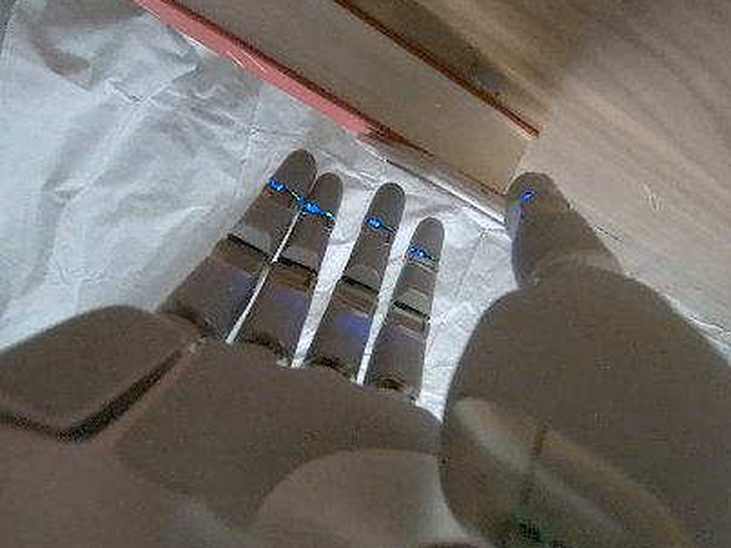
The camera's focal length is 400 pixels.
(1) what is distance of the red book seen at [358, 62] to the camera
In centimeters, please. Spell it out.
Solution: seventeen centimetres
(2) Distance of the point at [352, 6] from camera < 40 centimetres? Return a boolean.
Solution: true
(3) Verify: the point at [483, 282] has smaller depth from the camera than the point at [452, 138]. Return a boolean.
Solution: false
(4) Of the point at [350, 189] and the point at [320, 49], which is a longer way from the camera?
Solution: the point at [350, 189]
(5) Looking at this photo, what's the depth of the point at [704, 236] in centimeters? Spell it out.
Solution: twenty centimetres
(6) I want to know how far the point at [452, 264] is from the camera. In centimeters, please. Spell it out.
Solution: sixty-nine centimetres
